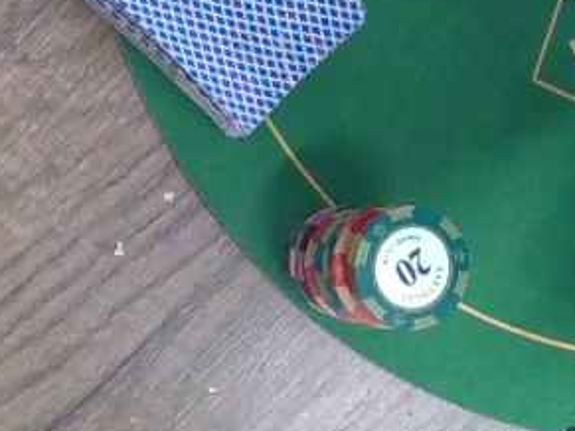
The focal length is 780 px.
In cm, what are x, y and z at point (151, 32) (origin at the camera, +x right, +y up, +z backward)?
(-4.3, 5.8, -24.2)

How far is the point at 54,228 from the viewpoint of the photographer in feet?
0.889

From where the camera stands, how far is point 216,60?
25.1 cm

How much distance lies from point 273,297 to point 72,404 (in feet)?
0.273

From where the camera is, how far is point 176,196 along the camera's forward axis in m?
0.283

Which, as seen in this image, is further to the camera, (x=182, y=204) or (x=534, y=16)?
(x=534, y=16)

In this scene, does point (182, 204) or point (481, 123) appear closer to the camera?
point (182, 204)

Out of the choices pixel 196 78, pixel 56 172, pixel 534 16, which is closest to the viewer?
pixel 196 78

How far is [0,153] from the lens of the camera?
266 mm

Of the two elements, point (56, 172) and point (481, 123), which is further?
point (481, 123)

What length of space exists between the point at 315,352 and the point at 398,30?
0.420 feet

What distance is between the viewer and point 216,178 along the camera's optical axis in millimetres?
284

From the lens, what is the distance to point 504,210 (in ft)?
1.037

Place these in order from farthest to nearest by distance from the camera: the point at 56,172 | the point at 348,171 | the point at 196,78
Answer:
the point at 348,171 → the point at 56,172 → the point at 196,78

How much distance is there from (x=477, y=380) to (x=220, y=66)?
0.528 feet

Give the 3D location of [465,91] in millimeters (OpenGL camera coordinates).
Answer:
(69, 49, -311)

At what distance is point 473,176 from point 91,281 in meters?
0.153

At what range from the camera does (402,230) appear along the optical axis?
25.2cm

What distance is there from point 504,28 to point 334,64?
7.3 cm

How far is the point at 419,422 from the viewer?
309 millimetres

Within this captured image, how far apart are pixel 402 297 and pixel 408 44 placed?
0.106 metres

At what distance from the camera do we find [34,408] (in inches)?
10.62

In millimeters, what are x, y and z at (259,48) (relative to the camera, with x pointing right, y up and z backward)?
(-9, 56, -257)
